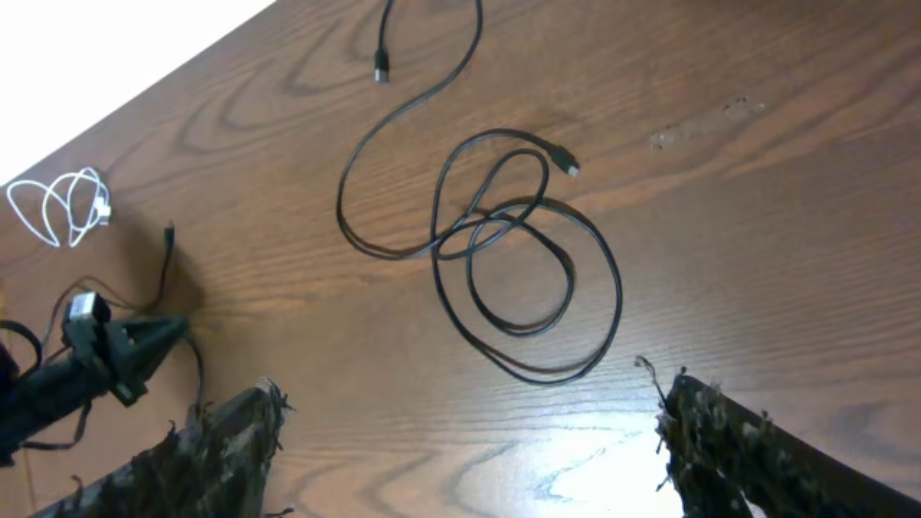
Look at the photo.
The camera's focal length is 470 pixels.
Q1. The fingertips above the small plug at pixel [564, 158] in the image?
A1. No.

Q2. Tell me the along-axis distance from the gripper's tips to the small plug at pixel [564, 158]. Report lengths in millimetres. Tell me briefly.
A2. It's 329 millimeters.

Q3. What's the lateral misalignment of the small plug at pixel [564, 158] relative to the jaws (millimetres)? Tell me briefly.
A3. Maybe 91 millimeters to the right.

